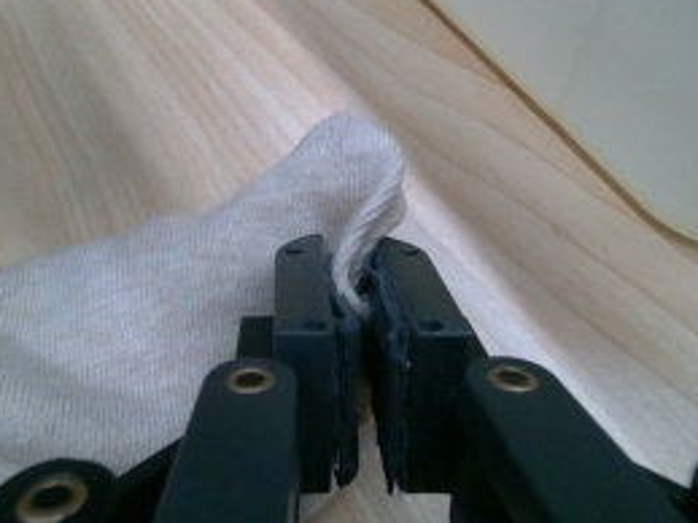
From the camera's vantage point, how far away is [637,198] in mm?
144

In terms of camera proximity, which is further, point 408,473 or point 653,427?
point 653,427

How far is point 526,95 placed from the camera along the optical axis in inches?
6.54

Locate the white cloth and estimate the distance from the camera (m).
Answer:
(133, 314), 0.103 m

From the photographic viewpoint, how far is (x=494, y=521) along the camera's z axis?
0.063 meters

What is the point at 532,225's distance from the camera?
0.145m

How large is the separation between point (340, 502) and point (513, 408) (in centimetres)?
6.0

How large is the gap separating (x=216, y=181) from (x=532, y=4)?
88mm

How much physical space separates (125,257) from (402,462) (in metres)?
0.068

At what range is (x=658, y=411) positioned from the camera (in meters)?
0.124

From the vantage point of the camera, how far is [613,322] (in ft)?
0.437

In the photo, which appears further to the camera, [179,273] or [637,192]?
[637,192]

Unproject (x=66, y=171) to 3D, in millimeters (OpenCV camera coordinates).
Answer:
(-75, -24, 148)

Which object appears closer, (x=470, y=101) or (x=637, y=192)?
(x=637, y=192)

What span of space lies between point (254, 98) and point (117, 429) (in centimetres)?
10.3

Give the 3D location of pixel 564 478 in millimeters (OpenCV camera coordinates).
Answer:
(19, 19, 53)

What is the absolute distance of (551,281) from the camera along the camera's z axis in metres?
0.138

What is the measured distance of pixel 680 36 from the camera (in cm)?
11.4
